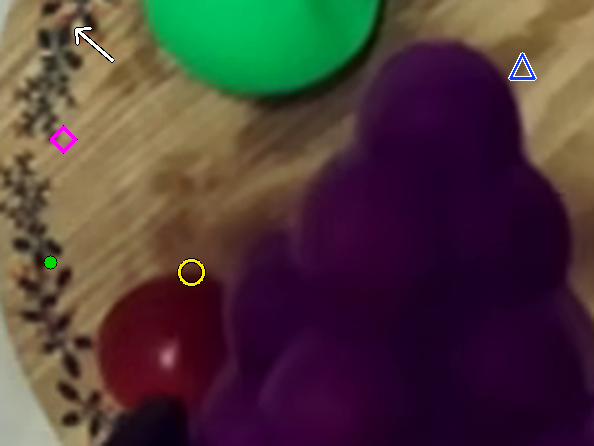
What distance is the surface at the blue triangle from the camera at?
30.3 centimeters.
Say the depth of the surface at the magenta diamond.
34.6 centimeters.
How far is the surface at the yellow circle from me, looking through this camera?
32.6 centimeters.
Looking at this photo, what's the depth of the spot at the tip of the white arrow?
33.6 centimeters.
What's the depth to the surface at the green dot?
35.5 centimeters.
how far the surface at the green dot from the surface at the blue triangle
17.7 centimeters.
